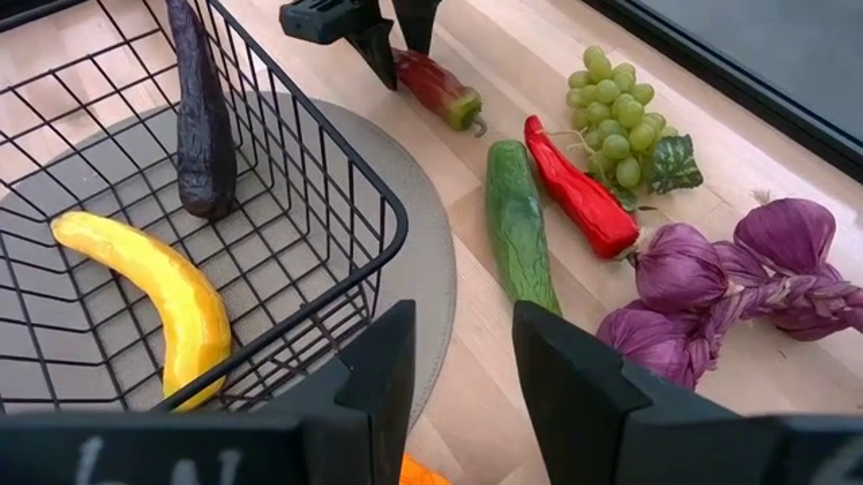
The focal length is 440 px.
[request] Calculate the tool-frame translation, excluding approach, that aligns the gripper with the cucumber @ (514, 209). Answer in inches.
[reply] To center the cucumber @ (514, 209) on the tool axis, the gripper moves 1.8 inches to the right and 1.2 inches down.
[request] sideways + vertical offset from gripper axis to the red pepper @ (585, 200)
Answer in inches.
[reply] Go 4.0 inches to the right and 1.1 inches down.
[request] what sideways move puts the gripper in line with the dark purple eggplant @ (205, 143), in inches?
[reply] 6.7 inches to the left, roughly.
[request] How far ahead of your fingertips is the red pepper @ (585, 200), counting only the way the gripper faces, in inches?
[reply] About 8.2 inches along the axis.
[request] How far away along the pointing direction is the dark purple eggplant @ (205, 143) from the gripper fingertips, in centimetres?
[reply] Roughly 21.5 centimetres.
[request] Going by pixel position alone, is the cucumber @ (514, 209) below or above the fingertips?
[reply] In the photo, the cucumber @ (514, 209) is above the fingertips.
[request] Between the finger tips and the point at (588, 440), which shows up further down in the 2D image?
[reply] The point at (588, 440) is further down in the 2D image.
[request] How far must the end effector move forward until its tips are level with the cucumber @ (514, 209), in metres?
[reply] 0.197 metres from the fingertips.
